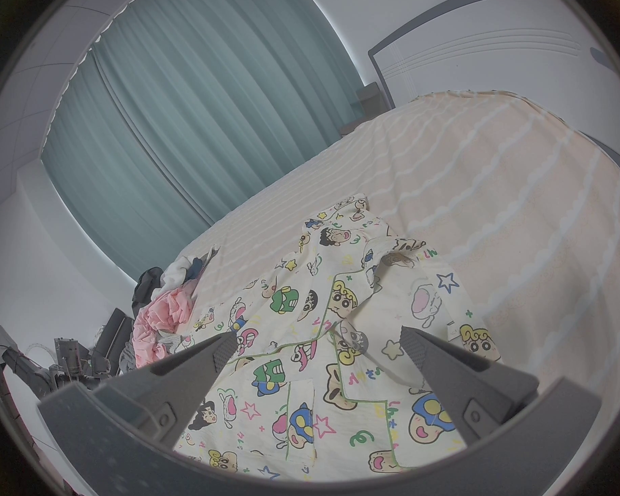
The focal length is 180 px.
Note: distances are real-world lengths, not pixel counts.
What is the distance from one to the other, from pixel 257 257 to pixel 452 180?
476mm

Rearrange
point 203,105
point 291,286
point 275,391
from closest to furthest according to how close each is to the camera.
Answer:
point 275,391, point 291,286, point 203,105

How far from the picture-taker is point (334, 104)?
115.1 centimetres

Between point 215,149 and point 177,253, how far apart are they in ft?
3.904

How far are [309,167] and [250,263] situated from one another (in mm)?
634

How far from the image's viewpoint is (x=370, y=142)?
0.541m

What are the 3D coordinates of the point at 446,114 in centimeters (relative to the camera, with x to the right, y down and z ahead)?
(33.5, -32.9, 29.3)

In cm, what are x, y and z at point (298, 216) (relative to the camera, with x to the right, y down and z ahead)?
(-3.2, -9.3, 50.9)

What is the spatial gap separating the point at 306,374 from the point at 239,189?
148.6cm

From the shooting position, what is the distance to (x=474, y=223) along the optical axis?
0.182m

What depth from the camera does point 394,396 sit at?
0.388ft

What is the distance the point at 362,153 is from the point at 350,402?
0.655 m

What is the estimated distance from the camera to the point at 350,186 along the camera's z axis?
1.550ft

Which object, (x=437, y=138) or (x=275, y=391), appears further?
(x=437, y=138)

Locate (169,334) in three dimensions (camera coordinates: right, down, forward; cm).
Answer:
(-40.3, 24.9, 39.0)

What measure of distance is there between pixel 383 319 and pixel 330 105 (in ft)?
5.102

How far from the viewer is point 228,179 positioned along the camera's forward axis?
1316 millimetres

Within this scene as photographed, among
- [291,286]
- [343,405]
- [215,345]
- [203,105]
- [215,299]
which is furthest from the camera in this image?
[203,105]

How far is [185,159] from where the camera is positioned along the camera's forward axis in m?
1.153

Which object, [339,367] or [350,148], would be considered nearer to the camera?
[339,367]

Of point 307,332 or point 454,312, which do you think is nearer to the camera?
point 454,312

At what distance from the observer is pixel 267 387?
0.186 m

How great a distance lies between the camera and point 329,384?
151mm
